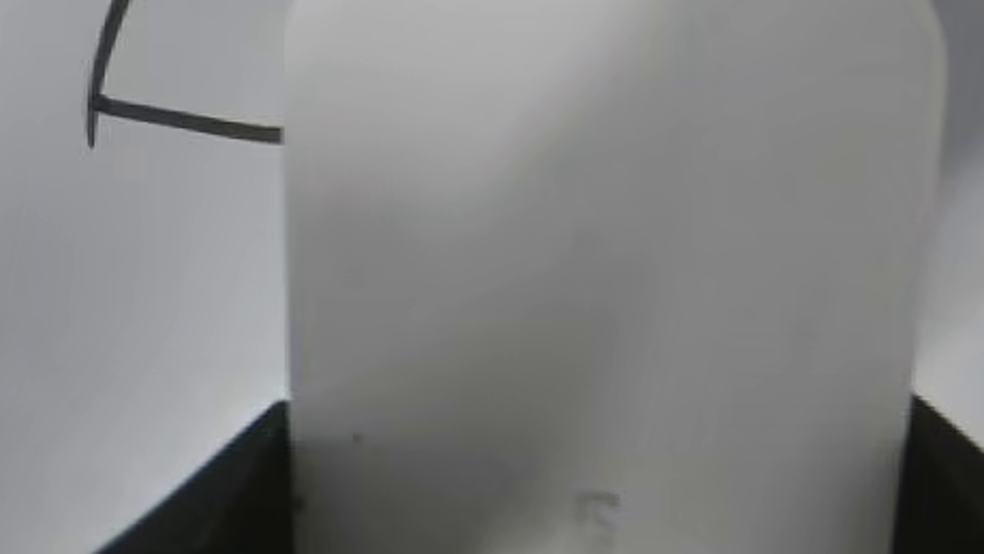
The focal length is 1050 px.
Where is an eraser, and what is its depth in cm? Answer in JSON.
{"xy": [617, 195], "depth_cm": 10.0}
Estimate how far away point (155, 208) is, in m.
0.208
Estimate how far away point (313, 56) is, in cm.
9.8
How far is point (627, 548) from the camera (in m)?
0.107
